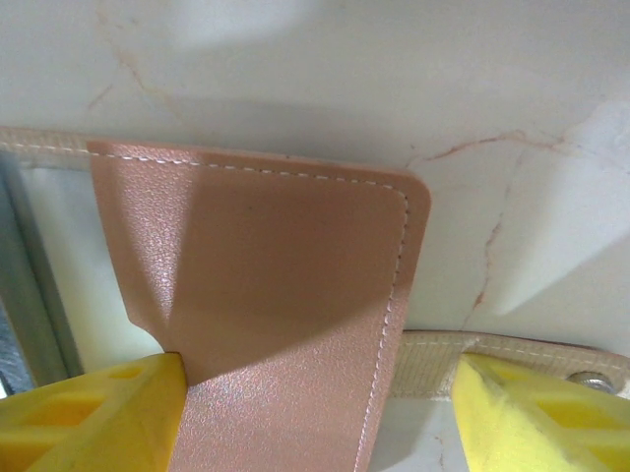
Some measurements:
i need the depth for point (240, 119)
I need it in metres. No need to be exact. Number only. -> 0.07
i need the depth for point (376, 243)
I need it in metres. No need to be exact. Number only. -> 0.07
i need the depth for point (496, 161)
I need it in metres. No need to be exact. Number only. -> 0.07
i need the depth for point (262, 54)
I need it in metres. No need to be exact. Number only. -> 0.06
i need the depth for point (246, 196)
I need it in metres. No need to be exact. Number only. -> 0.07
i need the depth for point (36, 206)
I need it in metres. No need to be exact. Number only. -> 0.08
